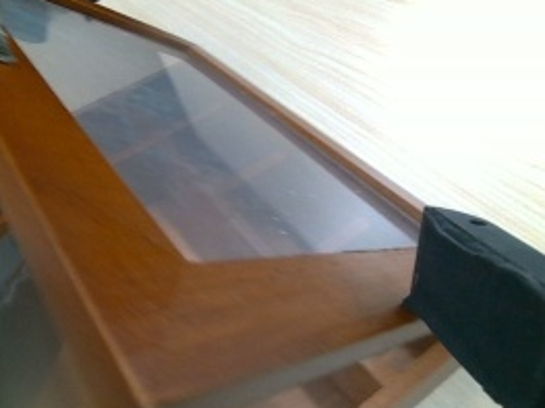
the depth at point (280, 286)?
8.6cm
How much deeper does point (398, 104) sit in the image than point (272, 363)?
30.5cm
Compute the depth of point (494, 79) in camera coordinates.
38.7cm
